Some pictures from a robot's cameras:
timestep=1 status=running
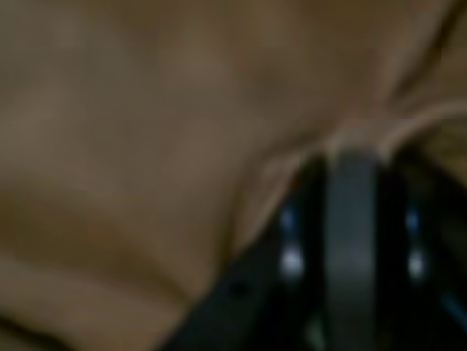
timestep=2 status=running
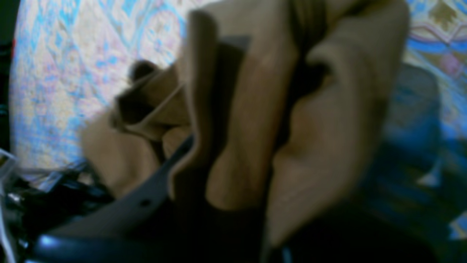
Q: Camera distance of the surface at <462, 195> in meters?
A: 0.116 meters
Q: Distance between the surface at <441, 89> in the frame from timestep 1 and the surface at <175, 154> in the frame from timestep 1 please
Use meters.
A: 0.066 meters
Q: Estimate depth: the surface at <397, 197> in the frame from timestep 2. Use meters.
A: 0.133 meters
